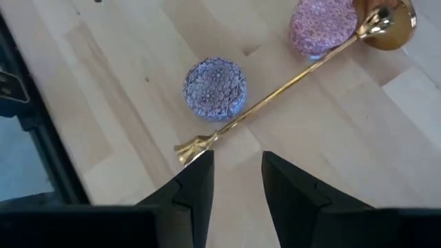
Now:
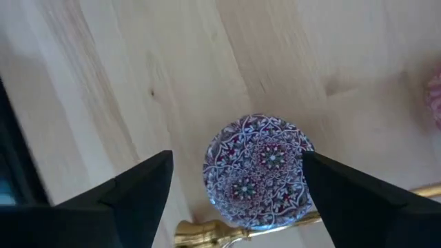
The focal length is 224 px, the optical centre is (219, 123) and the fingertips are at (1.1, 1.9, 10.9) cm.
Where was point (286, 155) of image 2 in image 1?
[224, 71]
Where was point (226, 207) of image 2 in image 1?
[200, 107]
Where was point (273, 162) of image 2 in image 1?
[219, 77]
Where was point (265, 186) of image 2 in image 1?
[218, 91]
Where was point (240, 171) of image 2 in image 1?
[203, 87]
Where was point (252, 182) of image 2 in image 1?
[211, 91]
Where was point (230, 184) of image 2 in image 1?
[199, 95]
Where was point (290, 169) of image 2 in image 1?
[228, 78]
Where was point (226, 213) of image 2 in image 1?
[201, 111]
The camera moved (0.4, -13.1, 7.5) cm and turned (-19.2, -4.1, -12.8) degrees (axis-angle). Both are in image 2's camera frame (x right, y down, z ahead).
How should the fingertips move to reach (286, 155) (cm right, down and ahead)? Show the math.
Match in image 1: (224, 71)
Lens distortion: small
With the camera's turn undone = (224, 71) rotated by (19.2, 4.1, 12.8) degrees = (265, -13)
Parallax in y = -13 − 155 = -168 px
Pixels from centre = -13 − 123 = -136 px
Depth = (focal length × move down − pixels from centre × move ahead) / parallax = (224 × (-13.1) − (-136) × 7.5) / (-168) = (-2934.4 − (-1020)) / (-168) = -1914.4 / (-168) = 11.4 cm
Right of the camera = (x − centre x) × depth / focal length = (286 − 219) × 11.4 / 224 = 3.4 cm
Down from the camera = (y − centre y) × depth / focal length = (155 − 123) × 11.4 / 224 = 1.6 cm
Offset = (right, down, depth) − fingertips = (3.4, 1.6, 11.4) − (1.1, 1.9, 10.9) = (2.3, -0.3, 0.5) cm
Would the fingertips close on that exact spot? maybe
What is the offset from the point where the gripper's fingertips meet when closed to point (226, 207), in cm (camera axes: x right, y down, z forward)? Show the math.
Match in image 1: (200, 107)
Lens distortion: small
With the camera's turn undone = (200, 107) rotated by (19.2, 4.1, 12.8) degrees = (228, 25)
Parallax in y = 25 − 207 = -182 px
Pixels from centre = 25 − 123 = -98 px
Depth = (focal length × move down − pixels from centre × move ahead) / parallax = (224 × (-13.1) − (-98) × 7.5) / (-182) = (-2934.4 − (-735)) / (-182) = -2199.4 / (-182) = 12.1 cm
Right of the camera = (x − centre x) × depth / focal length = (226 − 219) × 12.1 / 224 = 0.4 cm
Down from the camera = (y − centre y) × depth / focal length = (207 − 123) × 12.1 / 224 = 4.5 cm
Offset = (right, down, depth) − fingertips = (0.4, 4.5, 12.1) − (1.1, 1.9, 10.9) = (-0.7, 2.6, 1.2) cm
Would the fingertips close on that exact spot? no
